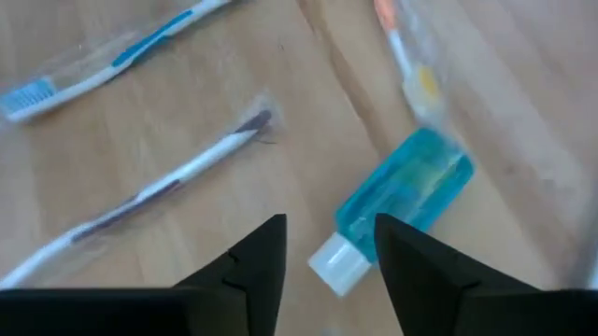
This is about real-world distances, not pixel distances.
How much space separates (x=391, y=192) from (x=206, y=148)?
4.06 inches

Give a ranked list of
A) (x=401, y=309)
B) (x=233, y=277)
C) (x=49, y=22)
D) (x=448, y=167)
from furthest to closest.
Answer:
(x=49, y=22), (x=448, y=167), (x=401, y=309), (x=233, y=277)

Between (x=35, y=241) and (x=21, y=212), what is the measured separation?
2.0cm

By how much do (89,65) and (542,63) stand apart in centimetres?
27.8

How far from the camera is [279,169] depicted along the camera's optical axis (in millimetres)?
165

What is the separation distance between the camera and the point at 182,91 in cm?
18.3

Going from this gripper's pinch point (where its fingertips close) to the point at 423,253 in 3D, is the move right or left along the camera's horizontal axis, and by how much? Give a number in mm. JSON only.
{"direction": "right", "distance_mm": 20}

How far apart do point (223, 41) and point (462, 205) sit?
6.70 inches

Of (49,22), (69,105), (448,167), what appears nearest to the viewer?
(448,167)

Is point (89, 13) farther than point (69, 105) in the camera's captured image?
Yes

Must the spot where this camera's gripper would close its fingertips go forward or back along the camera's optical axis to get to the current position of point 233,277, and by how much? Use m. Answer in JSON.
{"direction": "back", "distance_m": 0.047}

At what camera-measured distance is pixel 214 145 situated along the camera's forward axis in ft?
0.527

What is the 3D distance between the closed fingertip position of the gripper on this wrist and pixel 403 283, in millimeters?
34

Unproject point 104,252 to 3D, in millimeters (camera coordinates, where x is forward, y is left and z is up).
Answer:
(156, 103, -42)

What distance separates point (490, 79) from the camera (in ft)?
0.569

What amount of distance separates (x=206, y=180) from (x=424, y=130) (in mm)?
116

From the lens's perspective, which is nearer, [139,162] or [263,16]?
[139,162]

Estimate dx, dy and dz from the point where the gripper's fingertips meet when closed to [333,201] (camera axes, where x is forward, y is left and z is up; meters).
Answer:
(0.048, -0.006, 0.003)

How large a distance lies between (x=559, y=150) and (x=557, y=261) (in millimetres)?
58

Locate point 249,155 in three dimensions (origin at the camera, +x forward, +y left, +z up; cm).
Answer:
(16.8, 2.9, 0.9)

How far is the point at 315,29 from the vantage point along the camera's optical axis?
0.626 ft

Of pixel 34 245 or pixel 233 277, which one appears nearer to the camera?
pixel 233 277

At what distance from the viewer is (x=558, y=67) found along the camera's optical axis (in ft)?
0.569

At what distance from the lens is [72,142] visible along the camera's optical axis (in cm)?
17.7

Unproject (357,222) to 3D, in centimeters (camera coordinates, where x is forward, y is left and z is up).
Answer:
(13.3, -2.5, -2.3)

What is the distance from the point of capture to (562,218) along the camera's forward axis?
0.149m

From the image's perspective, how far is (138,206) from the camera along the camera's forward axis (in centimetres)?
16.1
